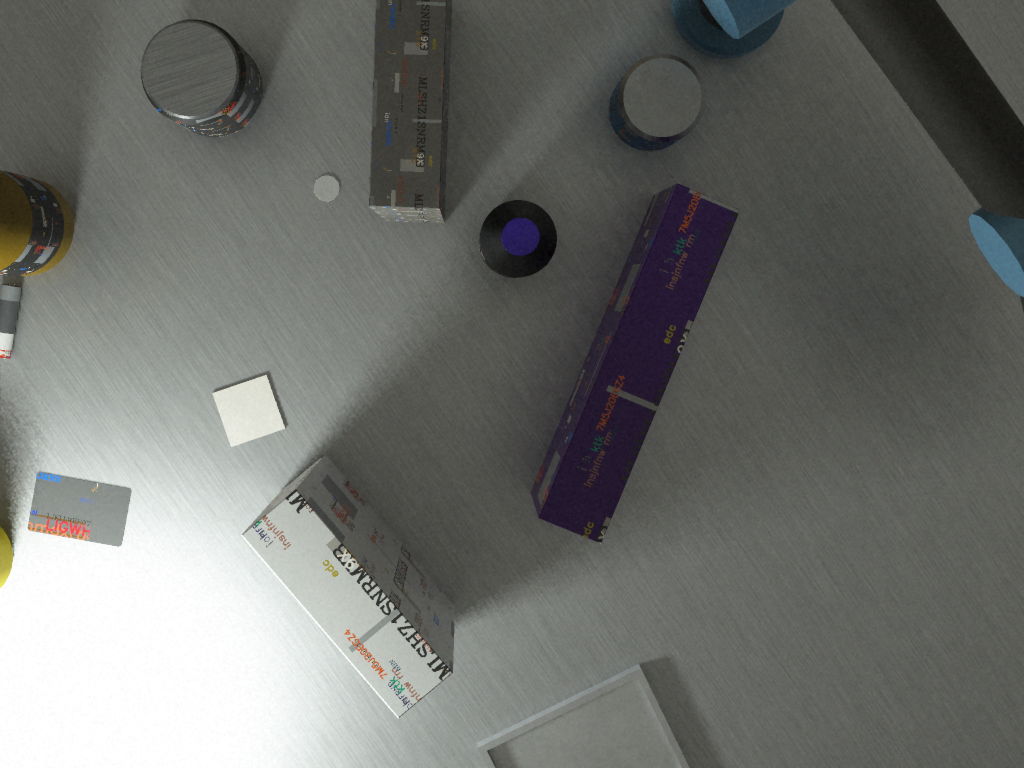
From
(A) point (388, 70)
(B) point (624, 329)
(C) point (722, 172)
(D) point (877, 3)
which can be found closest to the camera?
(D) point (877, 3)

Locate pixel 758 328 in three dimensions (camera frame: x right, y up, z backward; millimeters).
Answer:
(224, 50, -1639)

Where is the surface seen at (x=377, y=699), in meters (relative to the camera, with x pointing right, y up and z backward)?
(-0.123, -0.288, -1.649)

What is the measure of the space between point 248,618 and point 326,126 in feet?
1.48

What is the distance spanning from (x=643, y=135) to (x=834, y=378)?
0.30 m

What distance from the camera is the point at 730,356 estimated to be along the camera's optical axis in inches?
64.56

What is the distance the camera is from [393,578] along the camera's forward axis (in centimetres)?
144.9

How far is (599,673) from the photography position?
1653 mm

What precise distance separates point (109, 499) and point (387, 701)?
1.324 feet

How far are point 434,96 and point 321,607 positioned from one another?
39.0 centimetres

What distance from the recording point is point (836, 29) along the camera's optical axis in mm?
1626

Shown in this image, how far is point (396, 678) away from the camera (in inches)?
53.66

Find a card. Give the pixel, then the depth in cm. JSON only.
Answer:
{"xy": [79, 509], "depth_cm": 163.1}

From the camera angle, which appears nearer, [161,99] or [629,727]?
[161,99]

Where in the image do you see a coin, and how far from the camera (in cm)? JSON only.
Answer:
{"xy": [326, 188], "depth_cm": 162.0}

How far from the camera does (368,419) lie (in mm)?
1635

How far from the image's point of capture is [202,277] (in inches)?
63.93

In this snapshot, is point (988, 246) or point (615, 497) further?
point (615, 497)

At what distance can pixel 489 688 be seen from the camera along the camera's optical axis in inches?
64.99
